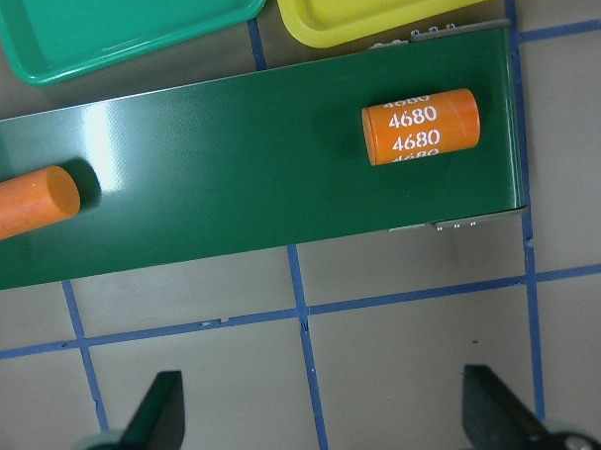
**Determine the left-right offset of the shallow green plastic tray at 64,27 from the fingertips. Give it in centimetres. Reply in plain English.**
Something like 22.6 cm to the left.

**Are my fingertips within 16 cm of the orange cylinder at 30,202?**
No

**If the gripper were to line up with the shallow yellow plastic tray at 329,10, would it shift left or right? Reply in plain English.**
Right!

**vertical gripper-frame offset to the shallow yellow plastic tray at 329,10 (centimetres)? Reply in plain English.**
Offset is 21.6 cm up.

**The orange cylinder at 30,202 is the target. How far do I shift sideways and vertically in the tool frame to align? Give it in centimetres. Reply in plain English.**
You'd move 22.2 cm to the left and 4.2 cm up.

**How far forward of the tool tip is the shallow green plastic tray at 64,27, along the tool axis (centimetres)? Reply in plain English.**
30.5 cm more.

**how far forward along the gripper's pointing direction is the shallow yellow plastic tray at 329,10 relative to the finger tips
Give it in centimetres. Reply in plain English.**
29.5 cm in the pointing direction.

